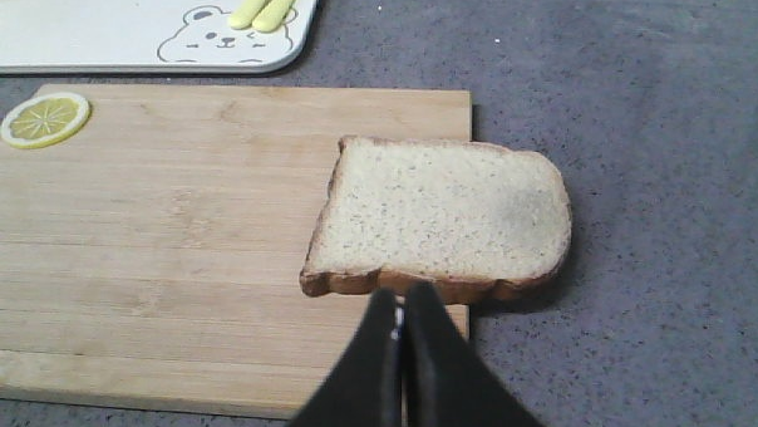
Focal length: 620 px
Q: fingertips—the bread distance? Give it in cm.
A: 22.5 centimeters
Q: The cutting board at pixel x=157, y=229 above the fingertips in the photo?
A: yes
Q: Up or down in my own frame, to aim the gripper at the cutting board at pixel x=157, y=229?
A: down
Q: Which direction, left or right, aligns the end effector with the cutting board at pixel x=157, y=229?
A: left
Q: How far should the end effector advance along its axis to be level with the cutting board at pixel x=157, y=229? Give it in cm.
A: 23.1 centimeters
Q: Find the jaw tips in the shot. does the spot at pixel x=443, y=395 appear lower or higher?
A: lower
